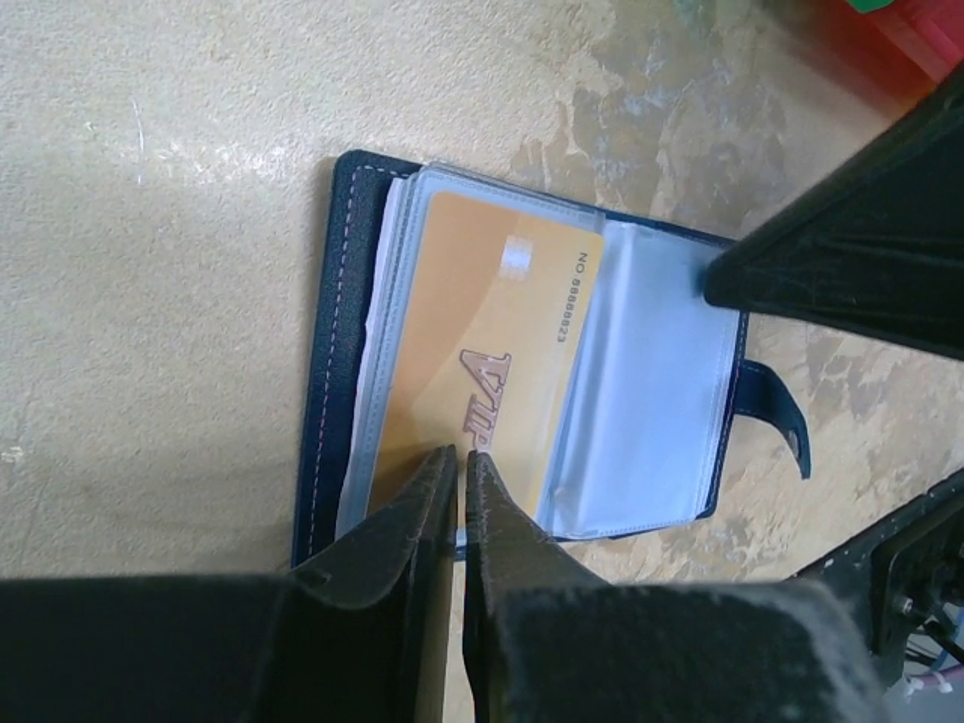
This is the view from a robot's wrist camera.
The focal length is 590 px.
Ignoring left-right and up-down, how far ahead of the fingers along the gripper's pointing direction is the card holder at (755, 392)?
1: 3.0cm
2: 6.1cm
2
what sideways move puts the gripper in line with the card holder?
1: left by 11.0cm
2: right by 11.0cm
2
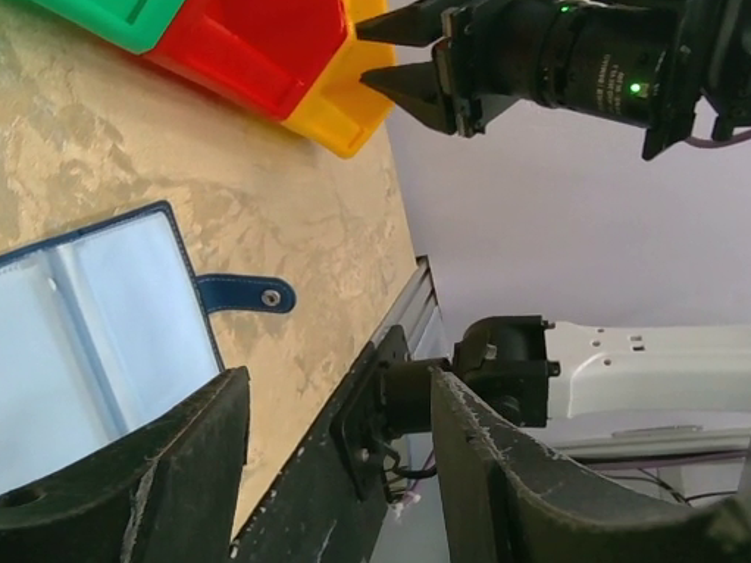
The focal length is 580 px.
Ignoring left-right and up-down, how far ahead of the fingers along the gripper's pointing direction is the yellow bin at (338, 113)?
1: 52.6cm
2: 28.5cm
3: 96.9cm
2
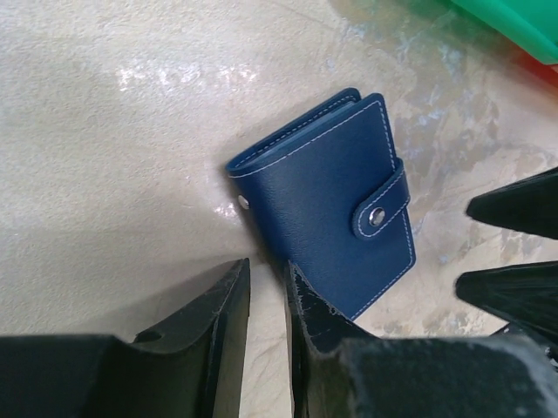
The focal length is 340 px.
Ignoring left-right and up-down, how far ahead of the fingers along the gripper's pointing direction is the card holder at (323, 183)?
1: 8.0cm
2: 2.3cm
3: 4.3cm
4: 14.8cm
2
